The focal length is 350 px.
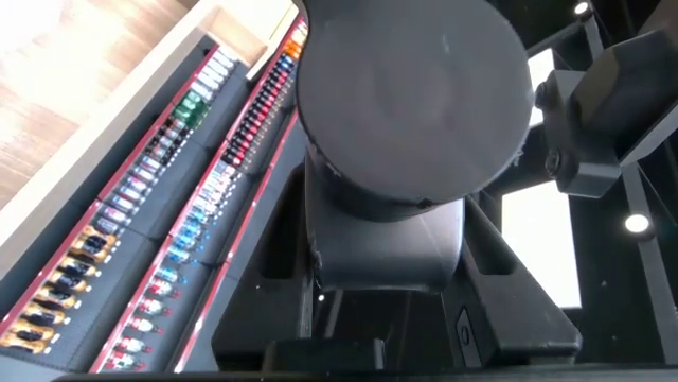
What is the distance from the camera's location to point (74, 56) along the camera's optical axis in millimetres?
716

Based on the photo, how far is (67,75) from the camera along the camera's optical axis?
0.695 m

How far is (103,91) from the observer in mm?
734

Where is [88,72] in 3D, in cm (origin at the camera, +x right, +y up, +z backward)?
(-52.7, 25.1, -72.5)

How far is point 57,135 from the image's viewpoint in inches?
25.70

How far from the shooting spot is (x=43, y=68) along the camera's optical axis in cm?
67.1

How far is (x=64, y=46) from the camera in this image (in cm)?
70.9

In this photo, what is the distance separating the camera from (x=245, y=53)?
1.042 metres

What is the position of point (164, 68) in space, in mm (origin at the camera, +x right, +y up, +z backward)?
(-351, 250, -701)

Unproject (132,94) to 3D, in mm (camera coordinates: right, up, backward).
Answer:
(-369, 173, -620)

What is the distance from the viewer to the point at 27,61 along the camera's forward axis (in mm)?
656

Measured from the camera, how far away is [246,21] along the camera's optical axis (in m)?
0.973
